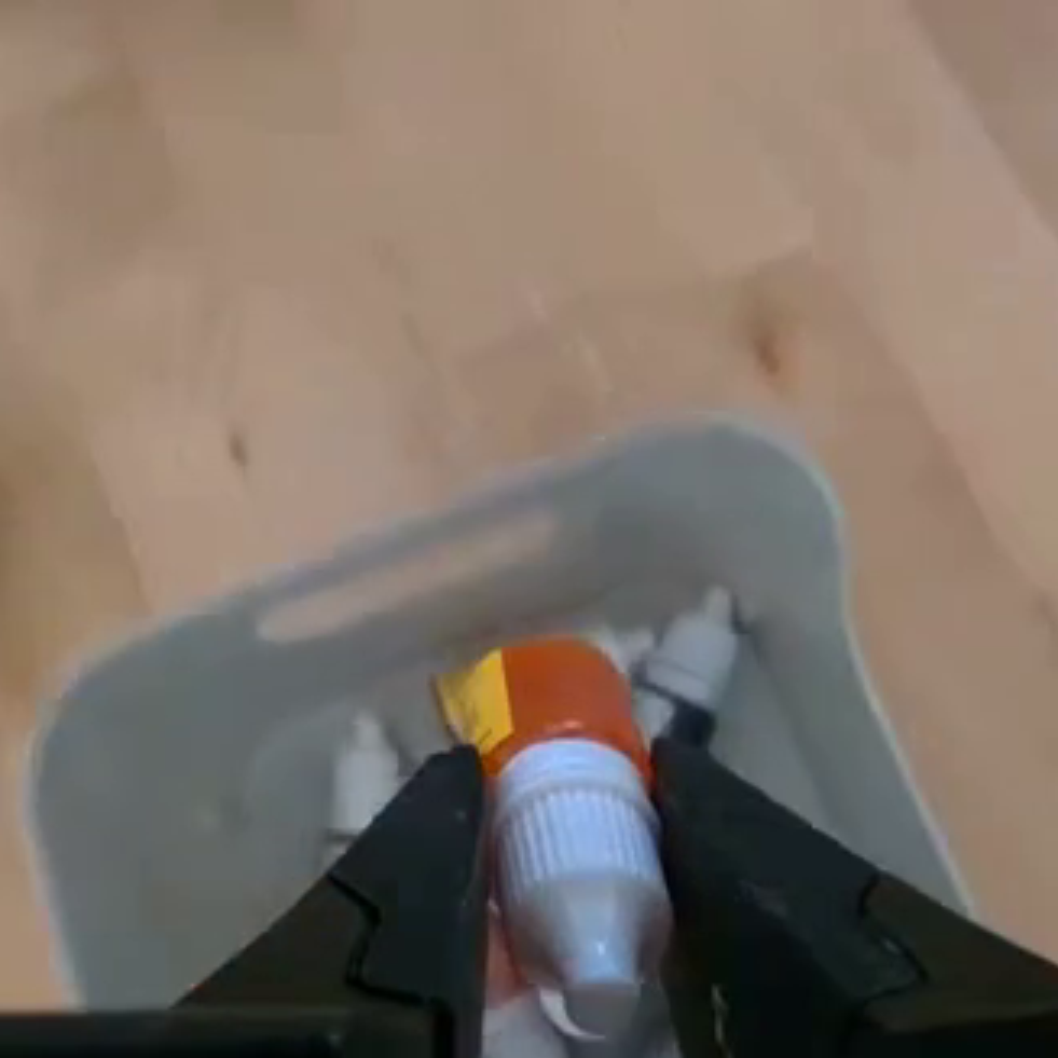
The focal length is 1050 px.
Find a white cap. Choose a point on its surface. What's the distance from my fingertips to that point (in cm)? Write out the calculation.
Where the fingertips would meet: at (555, 777), depth ≈ 11.0 cm
White cap: at (574, 823), depth ≈ 9.1 cm
Forward = object depth - fingertip depth = 9.1 - 11.0 = -1.9 cm
Right of the fingertips ≈ 0.0 cm
Down from the fingertips ≈ 0.1 cm
Total distance = √(forward² + right² + down²) = √((-1.9)² + 0.0² + 0.1²) = 1.9 cm
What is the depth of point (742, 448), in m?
0.244
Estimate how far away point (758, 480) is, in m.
0.243
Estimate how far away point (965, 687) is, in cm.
22.7
